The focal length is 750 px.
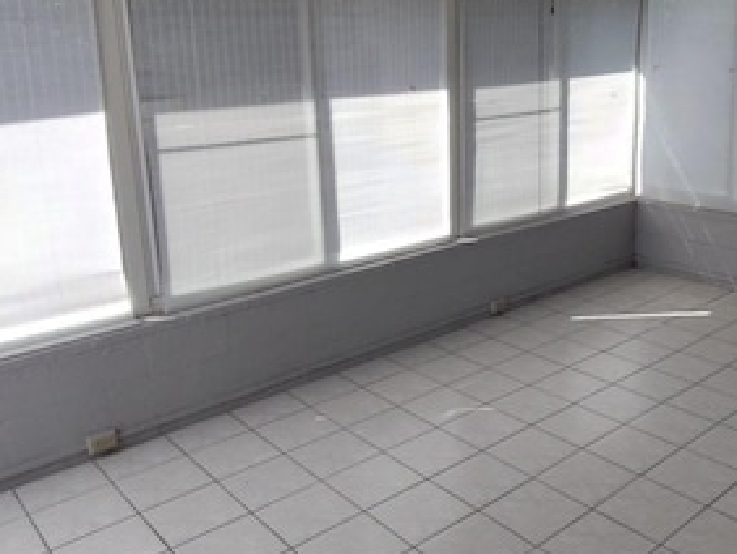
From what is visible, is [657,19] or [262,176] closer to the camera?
[262,176]

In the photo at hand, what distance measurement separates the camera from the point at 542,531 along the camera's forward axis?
297cm

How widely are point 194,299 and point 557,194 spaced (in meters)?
2.83

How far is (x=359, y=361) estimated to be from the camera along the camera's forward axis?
4644 millimetres

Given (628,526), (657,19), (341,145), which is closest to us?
(628,526)

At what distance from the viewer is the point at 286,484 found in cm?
348

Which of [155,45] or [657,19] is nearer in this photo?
[155,45]

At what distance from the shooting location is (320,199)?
434cm

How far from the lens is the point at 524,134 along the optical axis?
5.19 metres

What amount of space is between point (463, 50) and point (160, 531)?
10.5 ft

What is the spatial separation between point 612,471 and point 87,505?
2.25m

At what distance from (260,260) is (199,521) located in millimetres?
1425

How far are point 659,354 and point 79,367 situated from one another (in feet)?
10.3

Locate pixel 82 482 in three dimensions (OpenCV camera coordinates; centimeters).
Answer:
(-121, 88, 367)

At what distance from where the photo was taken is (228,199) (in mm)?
4036

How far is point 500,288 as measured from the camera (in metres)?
5.25

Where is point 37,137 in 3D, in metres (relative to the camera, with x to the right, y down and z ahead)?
(-1.38, -0.62, 3.47)

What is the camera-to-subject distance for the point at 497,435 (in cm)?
370

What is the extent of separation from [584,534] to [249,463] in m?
1.57

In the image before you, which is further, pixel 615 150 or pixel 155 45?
pixel 615 150

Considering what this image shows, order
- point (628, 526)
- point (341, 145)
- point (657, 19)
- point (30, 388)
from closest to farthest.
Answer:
1. point (628, 526)
2. point (30, 388)
3. point (341, 145)
4. point (657, 19)

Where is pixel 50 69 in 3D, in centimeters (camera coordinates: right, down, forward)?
(-133, -91, 343)

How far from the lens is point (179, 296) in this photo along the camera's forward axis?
3997 mm
